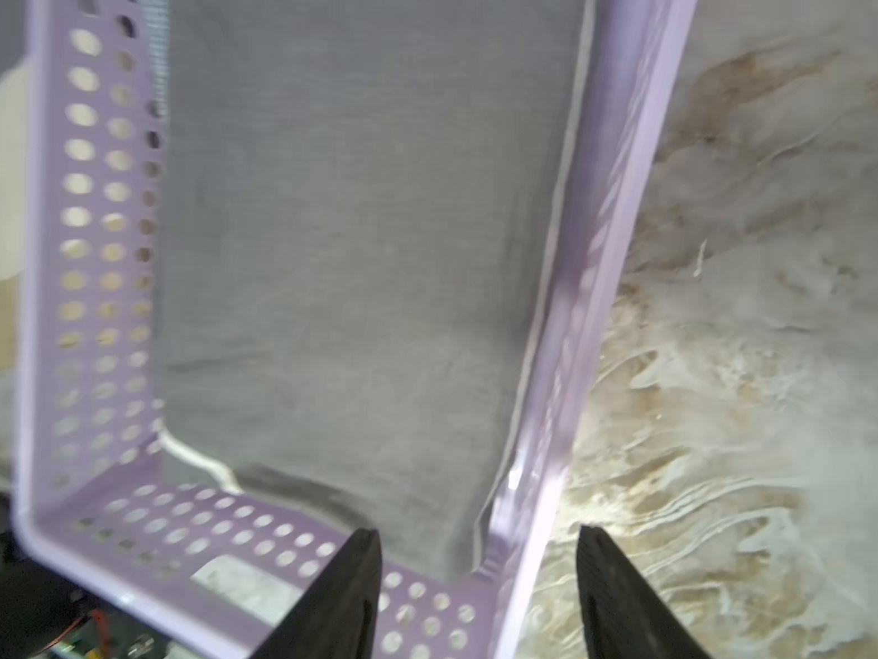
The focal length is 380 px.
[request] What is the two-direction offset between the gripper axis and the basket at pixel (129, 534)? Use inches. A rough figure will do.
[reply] Aligning the claw with the basket at pixel (129, 534) in the gripper's frame takes 7 in to the left and 3 in down.
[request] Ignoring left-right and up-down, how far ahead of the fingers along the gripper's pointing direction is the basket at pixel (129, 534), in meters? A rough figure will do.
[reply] Depth-wise, along the approach, the basket at pixel (129, 534) lies in front of the fingers by 0.06 m.
